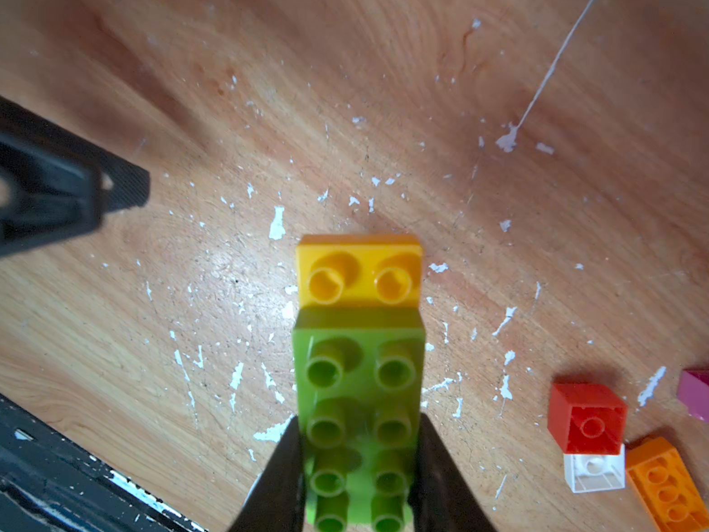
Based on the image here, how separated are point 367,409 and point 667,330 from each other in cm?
21.6

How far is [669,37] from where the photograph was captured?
0.147 metres

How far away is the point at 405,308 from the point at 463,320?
131 millimetres

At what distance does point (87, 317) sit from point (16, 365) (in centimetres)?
7.3

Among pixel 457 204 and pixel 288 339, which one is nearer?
pixel 457 204

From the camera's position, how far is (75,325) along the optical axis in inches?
8.50

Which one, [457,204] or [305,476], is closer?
[305,476]

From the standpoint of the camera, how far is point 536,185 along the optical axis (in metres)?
0.169

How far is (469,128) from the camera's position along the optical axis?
6.51 inches

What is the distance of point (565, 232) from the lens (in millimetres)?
174

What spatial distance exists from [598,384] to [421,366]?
0.604 feet

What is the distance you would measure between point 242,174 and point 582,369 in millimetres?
241

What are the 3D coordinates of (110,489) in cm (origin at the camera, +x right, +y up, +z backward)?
(-19.5, -16.7, -25.2)

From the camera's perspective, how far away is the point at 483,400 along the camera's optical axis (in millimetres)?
204

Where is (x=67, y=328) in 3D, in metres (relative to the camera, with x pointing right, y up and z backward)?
(-0.200, -0.040, -0.217)

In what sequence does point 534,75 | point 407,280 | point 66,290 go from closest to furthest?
point 407,280 → point 534,75 → point 66,290

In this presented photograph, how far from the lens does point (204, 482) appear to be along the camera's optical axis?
0.788ft

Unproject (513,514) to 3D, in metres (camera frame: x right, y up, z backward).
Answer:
(0.117, -0.169, -0.225)

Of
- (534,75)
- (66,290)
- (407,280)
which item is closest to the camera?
(407,280)

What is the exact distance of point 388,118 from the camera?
16.7 centimetres

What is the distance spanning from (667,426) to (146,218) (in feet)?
1.177

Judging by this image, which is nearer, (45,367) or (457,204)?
(457,204)

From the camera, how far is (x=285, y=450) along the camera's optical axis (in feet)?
0.261
